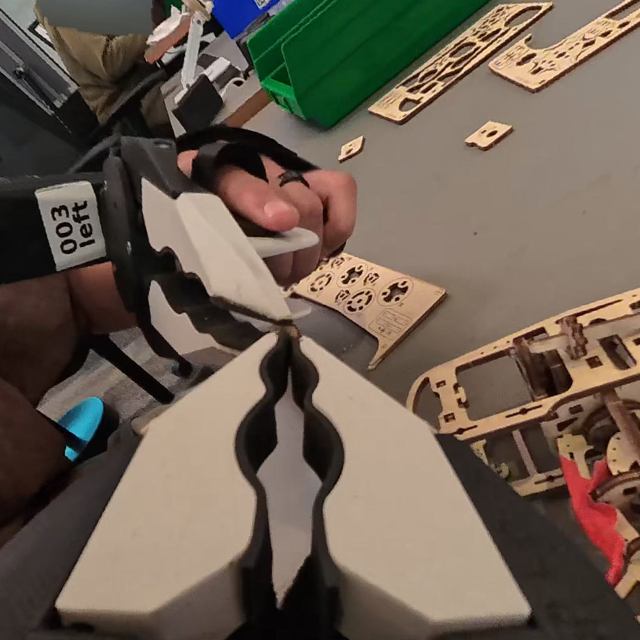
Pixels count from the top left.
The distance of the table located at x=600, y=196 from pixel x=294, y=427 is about 21.7 cm.
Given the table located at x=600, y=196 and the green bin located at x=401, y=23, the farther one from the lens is the green bin.
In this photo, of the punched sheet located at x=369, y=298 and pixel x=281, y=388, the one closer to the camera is pixel x=281, y=388.
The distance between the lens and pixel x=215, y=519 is 7.3 cm.
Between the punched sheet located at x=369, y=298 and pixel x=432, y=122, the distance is 22.8 cm.
